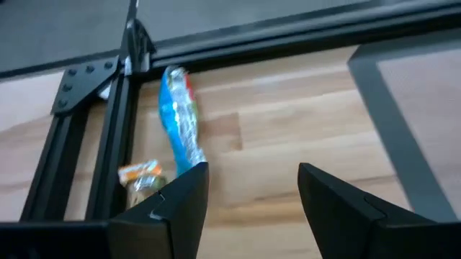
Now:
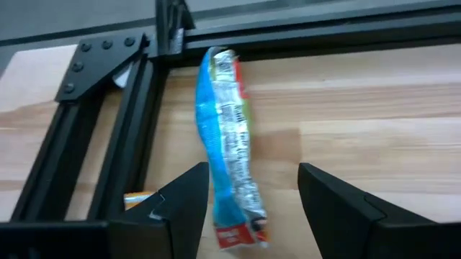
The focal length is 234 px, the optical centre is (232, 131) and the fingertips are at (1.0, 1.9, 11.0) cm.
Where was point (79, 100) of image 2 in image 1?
[72, 111]
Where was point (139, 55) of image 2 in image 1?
[117, 74]
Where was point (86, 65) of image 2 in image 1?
[74, 85]
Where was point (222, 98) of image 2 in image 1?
[178, 101]
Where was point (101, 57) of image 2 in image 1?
[86, 78]
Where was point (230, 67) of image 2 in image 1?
[182, 79]
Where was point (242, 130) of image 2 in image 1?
[192, 119]
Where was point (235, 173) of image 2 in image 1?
[188, 145]
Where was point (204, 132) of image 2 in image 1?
[166, 123]
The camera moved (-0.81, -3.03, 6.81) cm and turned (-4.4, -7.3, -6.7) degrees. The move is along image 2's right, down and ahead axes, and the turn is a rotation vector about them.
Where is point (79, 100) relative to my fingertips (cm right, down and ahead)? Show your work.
In image 1: (72, 111)
Lens distortion: small
Without the rotation = (72, 111) rotated by (4.4, 7.3, 6.7) degrees = (115, 79)
Disparity in x = 115 - 79 = 36 px
Pixels from centre = 115 - 232 = -117 px
Depth = (focal length * move right - pixels from centre * move ahead) / disparity = (234 * (-0.81) - (-117) * 6.81) / 36 = (-189.54 - (-796.77)) / 36 = 607.23 / 36 = 16.9 cm
Right of the camera: about -11.2 cm
Down from the camera: about -2.3 cm
Offset = (right, down, depth) - fingertips = (-11.2, -2.3, 16.9) - (1.0, 1.9, 11.0) = (-12.2, -4.2, 5.9) cm
Would the fingertips close on that exact spot? no
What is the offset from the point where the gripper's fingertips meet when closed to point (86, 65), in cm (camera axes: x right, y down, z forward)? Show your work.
In image 1: (74, 85)
Lens distortion: small
Without the rotation = (74, 85) rotated by (4.4, 7.3, 6.7) degrees = (118, 54)
Disparity in x = 118 - 86 = 32 px
Pixels from centre = 118 - 232 = -114 px
Depth = (focal length * move right - pixels from centre * move ahead) / disparity = (234 * (-0.81) - (-114) * 6.81) / 32 = (-189.54 - (-776.34)) / 32 = 586.8 / 32 = 18.3 cm
Right of the camera: about -11.6 cm
Down from the camera: about -5.3 cm
Offset = (right, down, depth) - fingertips = (-11.6, -5.3, 18.3) - (1.0, 1.9, 11.0) = (-12.6, -7.2, 7.3) cm
Would the fingertips close on that exact spot? no
